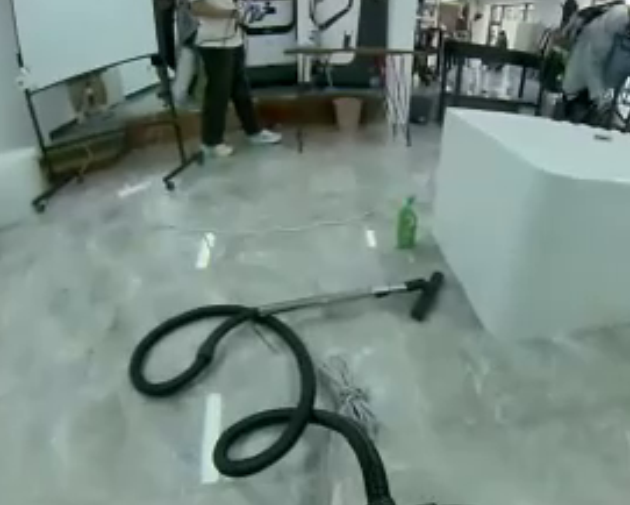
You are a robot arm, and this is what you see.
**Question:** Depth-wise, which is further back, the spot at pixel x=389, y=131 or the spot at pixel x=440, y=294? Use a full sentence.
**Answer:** Between the spot at pixel x=389, y=131 and the spot at pixel x=440, y=294, the more distant from the lens is the spot at pixel x=389, y=131.

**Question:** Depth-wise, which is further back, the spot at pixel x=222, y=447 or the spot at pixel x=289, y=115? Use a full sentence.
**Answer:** Between the spot at pixel x=222, y=447 and the spot at pixel x=289, y=115, the more distant from the lens is the spot at pixel x=289, y=115.

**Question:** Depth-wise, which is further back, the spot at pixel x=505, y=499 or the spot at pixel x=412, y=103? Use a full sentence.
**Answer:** Between the spot at pixel x=505, y=499 and the spot at pixel x=412, y=103, the more distant from the lens is the spot at pixel x=412, y=103.

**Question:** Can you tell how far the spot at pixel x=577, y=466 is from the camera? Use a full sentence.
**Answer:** The estimated depth of the spot at pixel x=577, y=466 from the camera is 2 feet.

